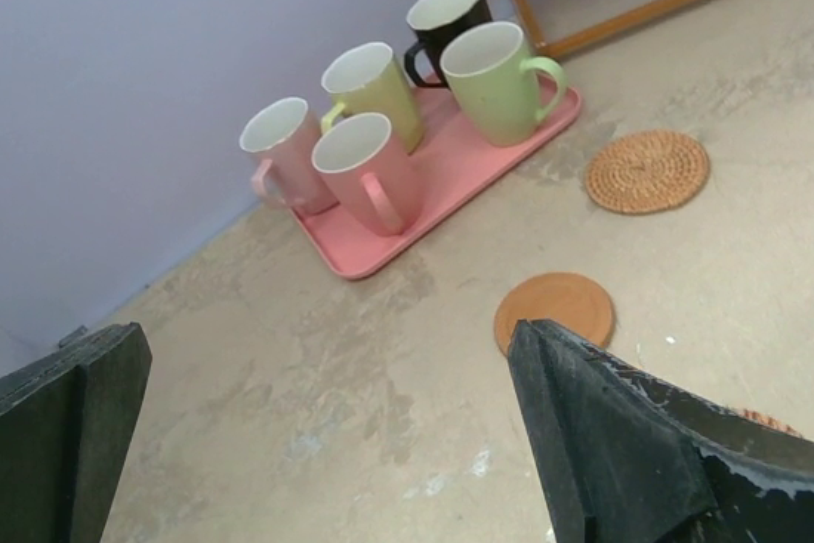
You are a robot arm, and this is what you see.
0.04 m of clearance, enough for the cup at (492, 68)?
no
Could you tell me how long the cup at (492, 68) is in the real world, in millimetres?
117 mm
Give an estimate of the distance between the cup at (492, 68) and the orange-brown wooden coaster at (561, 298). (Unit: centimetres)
21.5 cm
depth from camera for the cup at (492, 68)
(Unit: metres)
0.571 m
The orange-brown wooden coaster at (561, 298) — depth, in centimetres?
49.7 cm
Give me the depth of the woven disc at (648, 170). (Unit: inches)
21.3 in
